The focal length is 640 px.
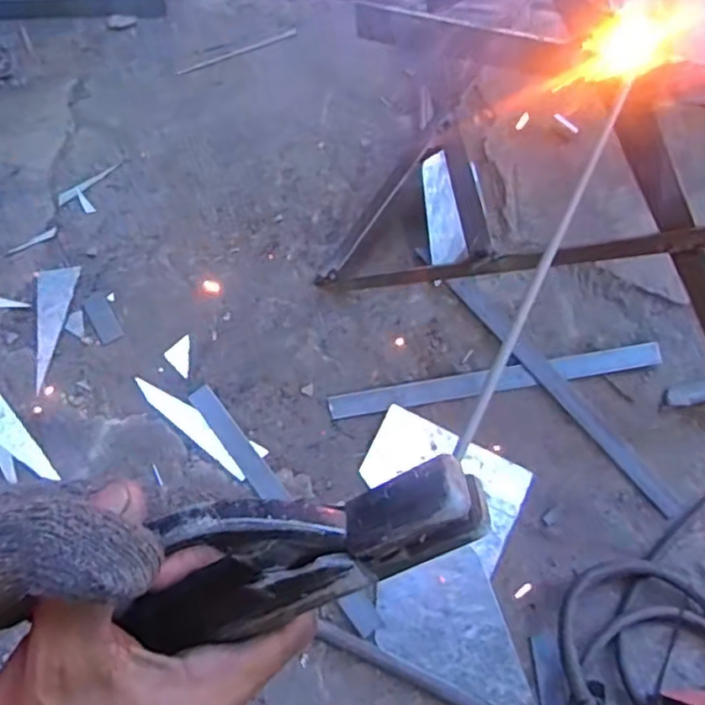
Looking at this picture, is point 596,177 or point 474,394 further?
point 596,177

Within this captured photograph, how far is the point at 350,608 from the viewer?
1.965 feet

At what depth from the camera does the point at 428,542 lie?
21.4 centimetres

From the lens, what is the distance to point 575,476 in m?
0.640

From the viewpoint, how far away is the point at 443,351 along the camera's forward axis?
0.690m

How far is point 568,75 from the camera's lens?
32.4cm

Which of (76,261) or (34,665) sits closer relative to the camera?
(34,665)

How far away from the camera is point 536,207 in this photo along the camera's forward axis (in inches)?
29.74

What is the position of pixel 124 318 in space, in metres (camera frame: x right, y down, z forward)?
(-0.249, -0.037, 0.699)

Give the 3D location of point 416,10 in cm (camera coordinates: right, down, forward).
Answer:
(8.4, -45.3, 84.9)

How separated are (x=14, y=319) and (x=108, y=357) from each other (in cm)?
11.4

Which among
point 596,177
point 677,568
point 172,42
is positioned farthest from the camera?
point 172,42

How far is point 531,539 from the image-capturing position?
627mm

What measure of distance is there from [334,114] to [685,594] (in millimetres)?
646

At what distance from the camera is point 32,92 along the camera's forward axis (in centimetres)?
80.9

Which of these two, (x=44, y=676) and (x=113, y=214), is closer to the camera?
(x=44, y=676)

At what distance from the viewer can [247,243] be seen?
0.731 meters

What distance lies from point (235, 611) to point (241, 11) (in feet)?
2.774

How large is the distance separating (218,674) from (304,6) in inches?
33.93

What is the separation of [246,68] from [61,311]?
391 millimetres

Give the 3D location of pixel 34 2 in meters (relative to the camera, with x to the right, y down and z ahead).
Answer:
(-0.417, -0.457, 0.839)

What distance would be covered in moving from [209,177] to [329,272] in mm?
197

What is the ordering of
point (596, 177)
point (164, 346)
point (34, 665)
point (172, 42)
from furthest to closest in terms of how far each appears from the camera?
point (172, 42) > point (596, 177) > point (164, 346) > point (34, 665)
